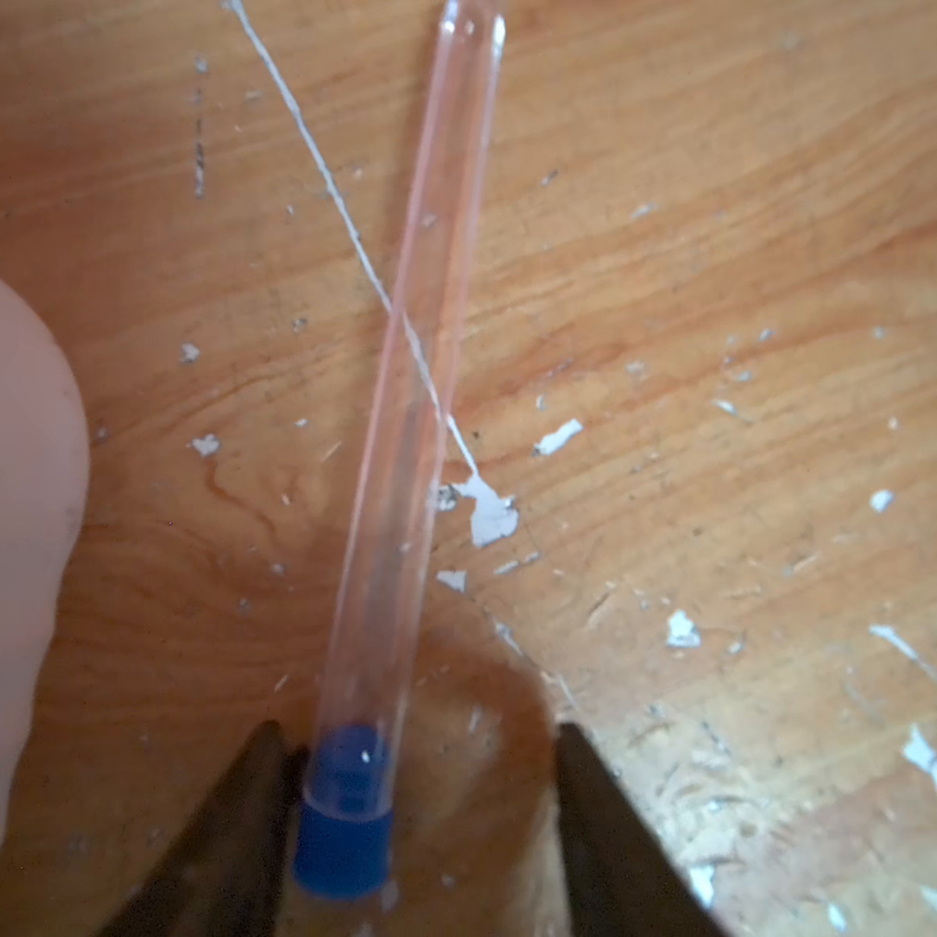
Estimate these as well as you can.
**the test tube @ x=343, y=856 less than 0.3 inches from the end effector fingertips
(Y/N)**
N.

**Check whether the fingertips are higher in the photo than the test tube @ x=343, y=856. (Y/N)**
Y.

